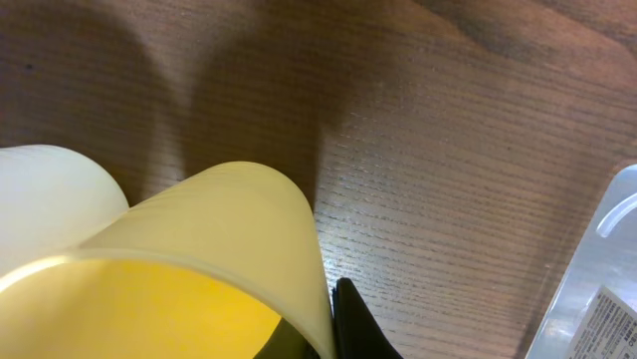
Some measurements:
[request] Please report the distance between the lens and point (568, 108). Give it in centimetres. Roughly is fine.
[reply] 13
[request] Find which of point (67, 138) and point (514, 333) lies farther from the camera.
[reply] point (514, 333)
[request] Does point (90, 191) sit beyond the 29cm mark from the camera? Write 1 for yes and 0 for no.
[reply] 0
[request] Estimate the camera's range to point (285, 109). Give it in centimetres. Roughly is fine.
[reply] 13
[request] Looking at this photo, would you say point (451, 152) is nearer to the camera than point (519, 328)? Write 1 for yes and 0 for no.
[reply] 1
[request] I want to know how far point (519, 328) is from point (67, 138). Give it in centimetres. Roughly is fine.
[reply] 23
